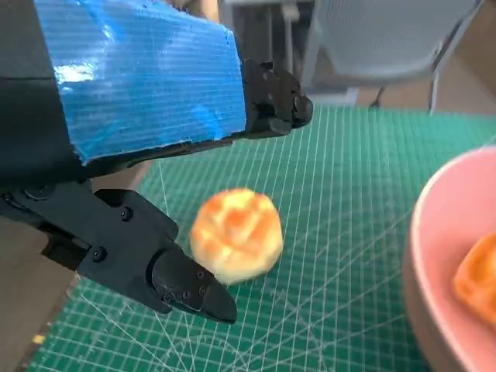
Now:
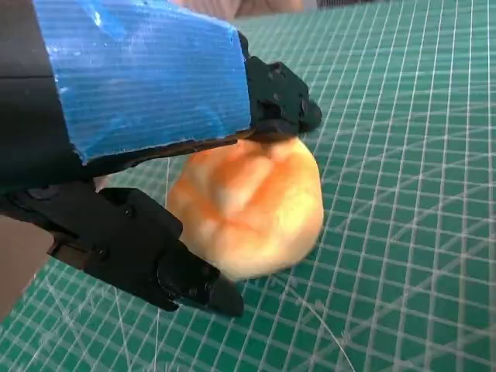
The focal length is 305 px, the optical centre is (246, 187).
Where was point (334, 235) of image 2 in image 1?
[287, 254]
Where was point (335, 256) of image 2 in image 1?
[289, 265]
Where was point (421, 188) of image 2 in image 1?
[329, 227]
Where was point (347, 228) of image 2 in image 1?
[294, 249]
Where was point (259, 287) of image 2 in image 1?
[248, 286]
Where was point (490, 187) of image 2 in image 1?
[360, 228]
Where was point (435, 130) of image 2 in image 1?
[338, 193]
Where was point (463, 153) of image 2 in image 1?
[348, 209]
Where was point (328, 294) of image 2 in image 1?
[287, 287]
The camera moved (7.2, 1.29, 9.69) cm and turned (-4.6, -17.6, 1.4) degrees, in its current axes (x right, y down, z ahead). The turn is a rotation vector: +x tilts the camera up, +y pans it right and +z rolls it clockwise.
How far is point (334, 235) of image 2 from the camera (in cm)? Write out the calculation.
Same point in image 1: (287, 254)
Lens distortion: small
With the camera's turn undone = (287, 254) rotated by (4.6, 17.6, -1.4) degrees = (390, 231)
Disparity in x = 390 - 334 = 56 px
Pixels from centre = 390 - 246 = 144 px
Depth = (focal length · move right - pixels from centre · move ahead) / disparity = (305 · 7.2 - 144 · 9.69) / 56 = (2196 - 1395.36) / 56 = 800.64 / 56 = 14.3 cm
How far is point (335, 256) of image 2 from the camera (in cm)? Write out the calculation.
Same point in image 1: (289, 265)
Lens distortion: small
With the camera's turn undone = (289, 265) rotated by (4.6, 17.6, -1.4) degrees = (392, 243)
Disparity in x = 392 - 335 = 57 px
Pixels from centre = 392 - 246 = 146 px
Depth = (focal length · move right - pixels from centre · move ahead) / disparity = (305 · 7.2 - 146 · 9.69) / 57 = (2196 - 1414.74) / 57 = 781.26 / 57 = 13.7 cm
